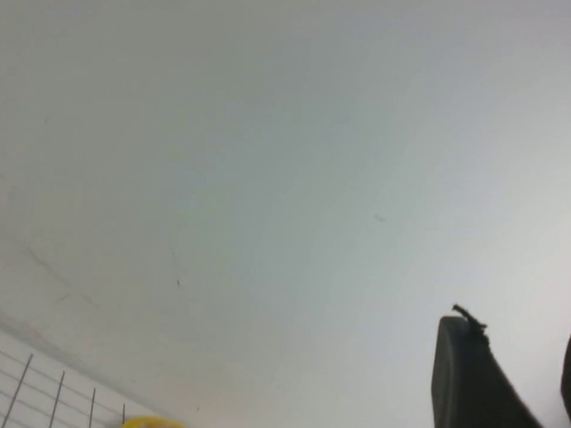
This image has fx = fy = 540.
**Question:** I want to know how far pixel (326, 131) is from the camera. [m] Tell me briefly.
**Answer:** Roughly 0.708m from the viewpoint.

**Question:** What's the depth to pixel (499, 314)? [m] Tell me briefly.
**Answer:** Estimated at 0.881m.

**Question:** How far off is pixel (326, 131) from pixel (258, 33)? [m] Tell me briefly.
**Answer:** About 0.149m.

